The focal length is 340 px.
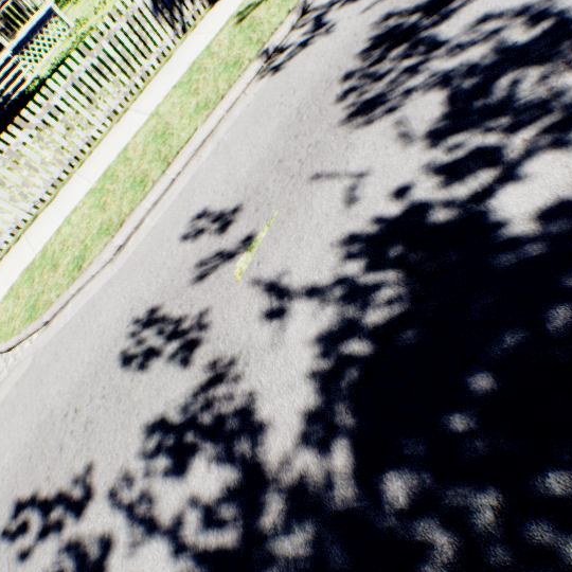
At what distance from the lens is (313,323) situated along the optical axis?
316 centimetres

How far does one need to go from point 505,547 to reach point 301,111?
4.92m

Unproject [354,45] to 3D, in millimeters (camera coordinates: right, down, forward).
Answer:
(974, -3412, 4766)

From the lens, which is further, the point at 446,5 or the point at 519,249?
the point at 446,5

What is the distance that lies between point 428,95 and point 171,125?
4.49 meters

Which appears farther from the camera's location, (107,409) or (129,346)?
(129,346)

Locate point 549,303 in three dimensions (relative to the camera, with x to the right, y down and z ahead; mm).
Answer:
(1845, 122, 2314)

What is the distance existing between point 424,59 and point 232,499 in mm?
5031

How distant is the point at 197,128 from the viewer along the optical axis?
566 centimetres

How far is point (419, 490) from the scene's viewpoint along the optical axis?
2.23 metres

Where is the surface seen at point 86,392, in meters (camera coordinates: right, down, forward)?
(-2.46, 1.31, 4.27)

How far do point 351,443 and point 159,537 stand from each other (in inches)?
75.9

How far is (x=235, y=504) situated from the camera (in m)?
2.79

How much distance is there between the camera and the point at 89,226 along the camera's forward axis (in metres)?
5.99

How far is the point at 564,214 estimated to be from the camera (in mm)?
2508

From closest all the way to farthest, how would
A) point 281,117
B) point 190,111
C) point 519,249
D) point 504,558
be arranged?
point 504,558 < point 519,249 < point 281,117 < point 190,111

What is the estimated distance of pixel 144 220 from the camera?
5.43 m

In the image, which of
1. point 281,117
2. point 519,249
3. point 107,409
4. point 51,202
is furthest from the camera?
point 51,202

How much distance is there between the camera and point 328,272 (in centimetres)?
332

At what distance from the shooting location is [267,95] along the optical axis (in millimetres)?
5292

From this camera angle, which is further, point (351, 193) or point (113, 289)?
point (113, 289)

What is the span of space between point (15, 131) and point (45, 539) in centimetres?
700

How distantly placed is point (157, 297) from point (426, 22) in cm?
489
